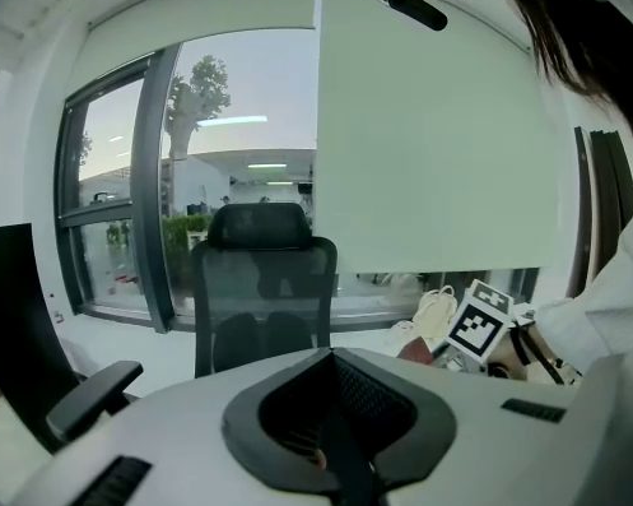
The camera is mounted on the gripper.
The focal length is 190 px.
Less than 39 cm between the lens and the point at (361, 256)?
No.
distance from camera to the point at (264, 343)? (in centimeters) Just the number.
58.0
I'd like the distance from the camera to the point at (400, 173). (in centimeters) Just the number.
74.4
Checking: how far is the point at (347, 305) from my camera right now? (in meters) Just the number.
1.137
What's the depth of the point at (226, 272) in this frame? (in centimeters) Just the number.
65.1
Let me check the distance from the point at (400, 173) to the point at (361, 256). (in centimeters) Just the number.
39.8
